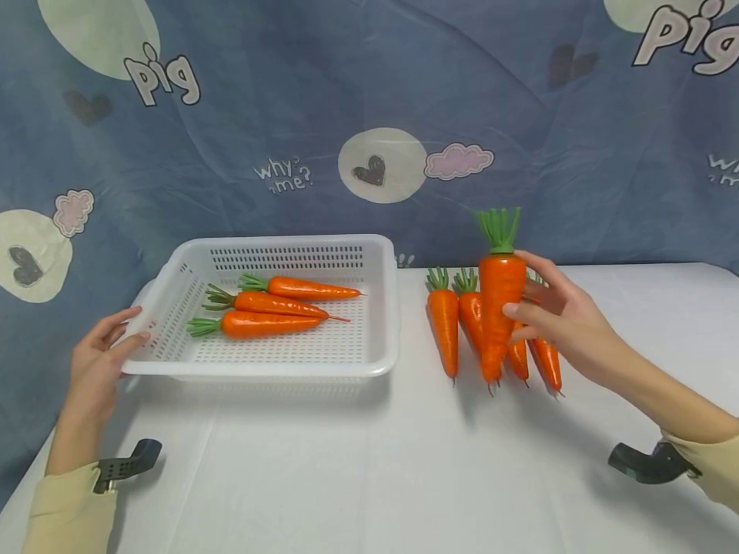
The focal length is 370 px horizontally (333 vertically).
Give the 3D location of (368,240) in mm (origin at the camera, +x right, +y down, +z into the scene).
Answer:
(-2, -65, 604)

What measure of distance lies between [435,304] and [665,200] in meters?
0.38

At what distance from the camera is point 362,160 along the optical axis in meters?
0.52

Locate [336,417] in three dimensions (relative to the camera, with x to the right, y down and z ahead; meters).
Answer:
(-0.042, 0.199, 0.474)

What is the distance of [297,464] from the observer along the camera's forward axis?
0.43 meters

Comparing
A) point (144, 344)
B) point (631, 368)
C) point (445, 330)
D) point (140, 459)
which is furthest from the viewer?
point (445, 330)

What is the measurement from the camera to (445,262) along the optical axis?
2.256 feet

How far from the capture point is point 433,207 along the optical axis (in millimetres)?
590

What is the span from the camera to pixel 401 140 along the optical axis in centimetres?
49.9

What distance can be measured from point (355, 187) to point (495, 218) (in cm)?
24.4

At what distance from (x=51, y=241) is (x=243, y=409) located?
352mm

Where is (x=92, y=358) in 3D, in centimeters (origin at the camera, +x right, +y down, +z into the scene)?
(-31.1, 10.1, 39.7)

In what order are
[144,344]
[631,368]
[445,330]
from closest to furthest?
[631,368] < [144,344] < [445,330]

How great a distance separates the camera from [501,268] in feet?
1.25

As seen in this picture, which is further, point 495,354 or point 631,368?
point 495,354

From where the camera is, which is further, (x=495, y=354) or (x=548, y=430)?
(x=548, y=430)

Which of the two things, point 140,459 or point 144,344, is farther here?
point 144,344

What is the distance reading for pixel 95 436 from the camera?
378 millimetres

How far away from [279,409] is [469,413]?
24.3 cm

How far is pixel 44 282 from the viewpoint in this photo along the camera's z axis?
0.45 metres

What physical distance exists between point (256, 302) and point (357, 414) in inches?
9.34

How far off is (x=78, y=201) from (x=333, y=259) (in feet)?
1.27

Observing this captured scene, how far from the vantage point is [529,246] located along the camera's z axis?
65.0 centimetres
